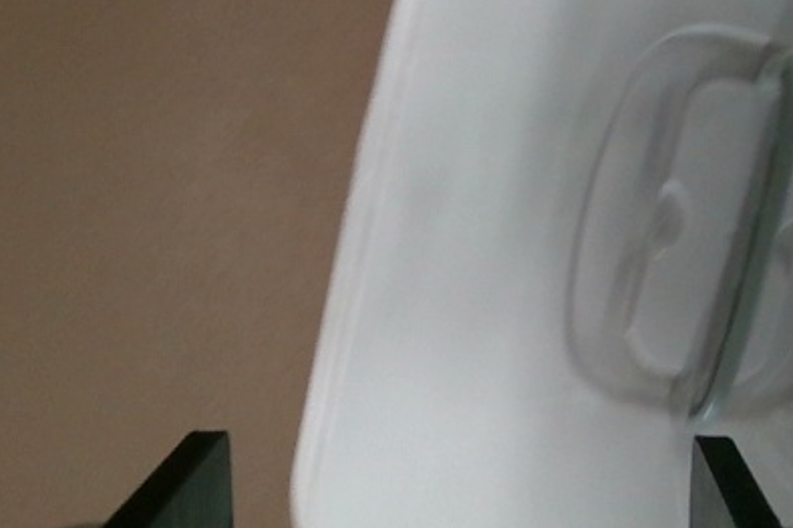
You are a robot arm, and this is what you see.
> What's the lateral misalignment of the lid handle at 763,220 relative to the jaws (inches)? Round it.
Right: 4 in
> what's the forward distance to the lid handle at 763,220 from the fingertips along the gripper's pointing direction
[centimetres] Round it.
9 cm
